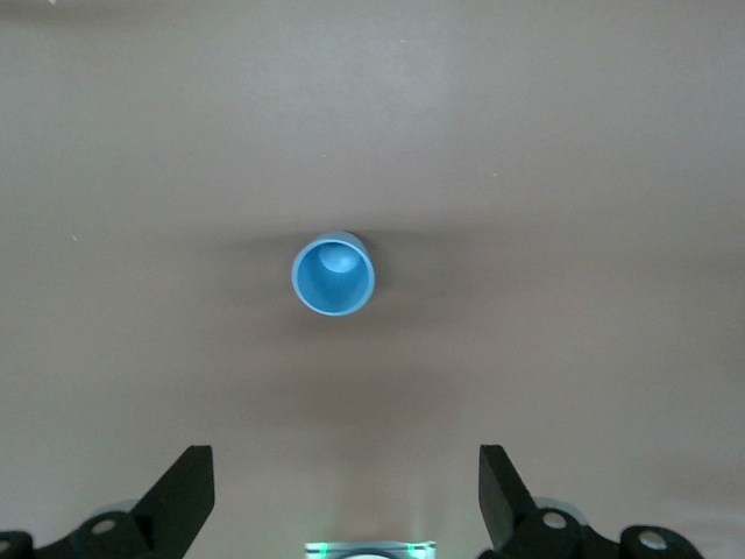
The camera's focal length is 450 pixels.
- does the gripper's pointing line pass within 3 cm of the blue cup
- no
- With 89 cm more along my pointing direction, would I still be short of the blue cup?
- no
